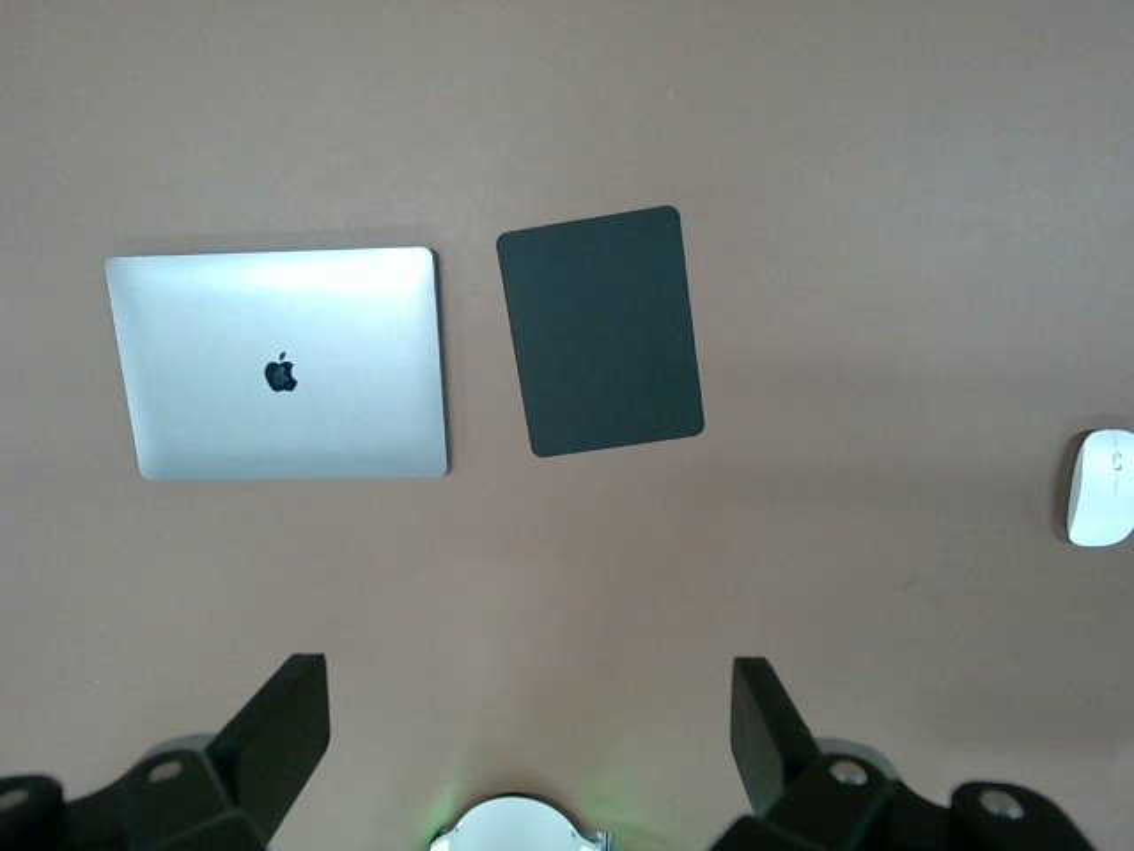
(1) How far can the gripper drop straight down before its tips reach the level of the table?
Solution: 48.9 cm.
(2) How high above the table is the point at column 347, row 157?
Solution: 0.0 cm.
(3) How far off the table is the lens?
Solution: 63.5 cm.
